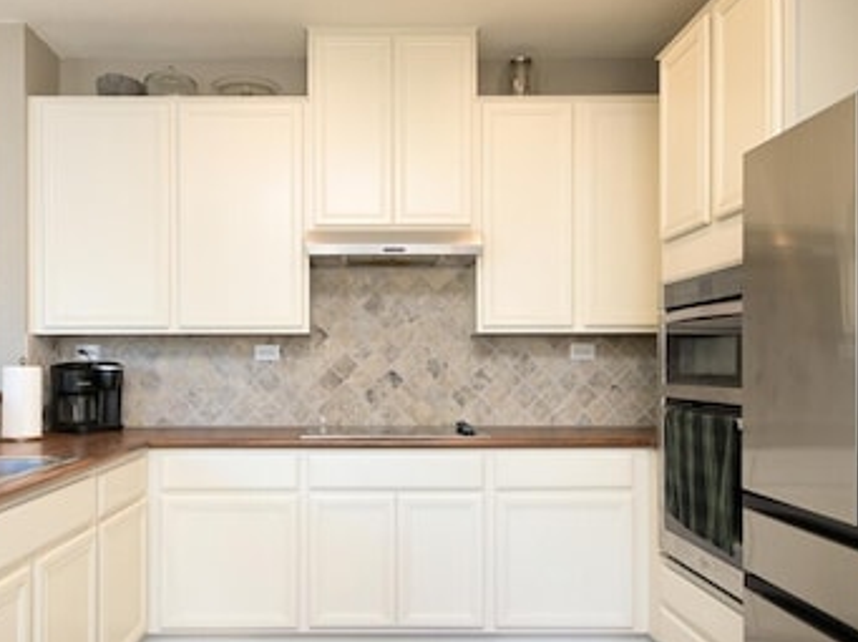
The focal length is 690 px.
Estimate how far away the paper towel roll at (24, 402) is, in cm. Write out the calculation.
Endpoints: (22, 363), (21, 441)
Real span ≈ 31.4 cm
Span in the image = √((22 − 21)² + (441 − 363)²) = 78 px
Depth = focal length × real span / span in the image = 690 × 31.4 / 78 = 277.8 cm
